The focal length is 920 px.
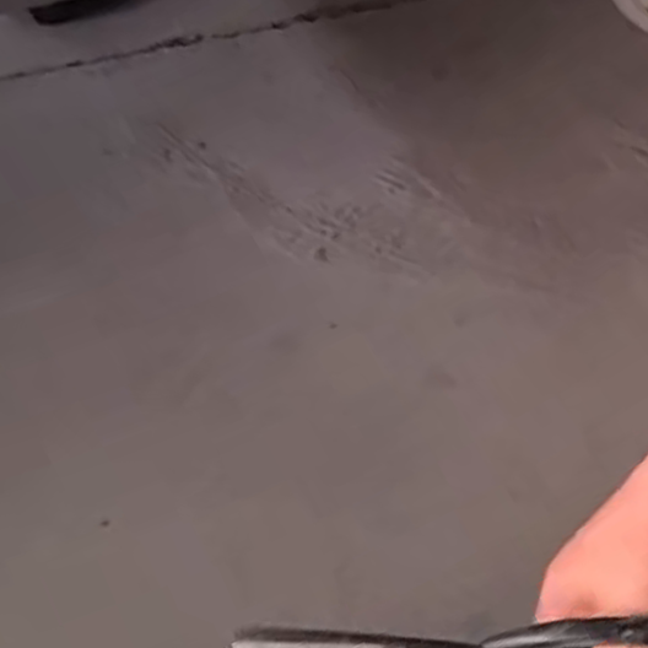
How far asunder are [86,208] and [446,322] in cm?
36.3

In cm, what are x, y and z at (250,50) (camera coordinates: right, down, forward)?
(-8.6, -32.4, 108.8)

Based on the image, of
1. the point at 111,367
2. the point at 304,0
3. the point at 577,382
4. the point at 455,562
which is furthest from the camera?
the point at 304,0

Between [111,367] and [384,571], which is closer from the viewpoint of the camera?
[384,571]

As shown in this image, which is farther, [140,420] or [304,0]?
[304,0]

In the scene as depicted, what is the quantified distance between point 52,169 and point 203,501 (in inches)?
23.75

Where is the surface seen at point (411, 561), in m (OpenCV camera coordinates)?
(0.057, 0.151, 0.590)

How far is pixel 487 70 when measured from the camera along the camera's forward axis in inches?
39.31

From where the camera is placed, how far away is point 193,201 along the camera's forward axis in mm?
900

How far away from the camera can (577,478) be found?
1.986ft

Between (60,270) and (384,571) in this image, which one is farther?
(60,270)

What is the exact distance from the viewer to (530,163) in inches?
34.52

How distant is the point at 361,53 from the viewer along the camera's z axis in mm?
1029

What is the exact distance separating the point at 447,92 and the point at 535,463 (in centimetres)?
50.4

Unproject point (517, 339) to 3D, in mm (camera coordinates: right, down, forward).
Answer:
(155, 12, 727)

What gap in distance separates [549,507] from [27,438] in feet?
1.265

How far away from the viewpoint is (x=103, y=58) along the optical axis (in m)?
1.076

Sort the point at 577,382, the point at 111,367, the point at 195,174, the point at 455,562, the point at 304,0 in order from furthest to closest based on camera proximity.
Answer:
the point at 304,0 > the point at 195,174 > the point at 111,367 > the point at 577,382 > the point at 455,562

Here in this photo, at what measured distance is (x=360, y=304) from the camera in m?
0.764

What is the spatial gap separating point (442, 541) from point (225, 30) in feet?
2.504

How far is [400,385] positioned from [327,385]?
2.25 inches

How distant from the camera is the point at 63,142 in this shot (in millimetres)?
1102

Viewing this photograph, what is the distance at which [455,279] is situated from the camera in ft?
2.559
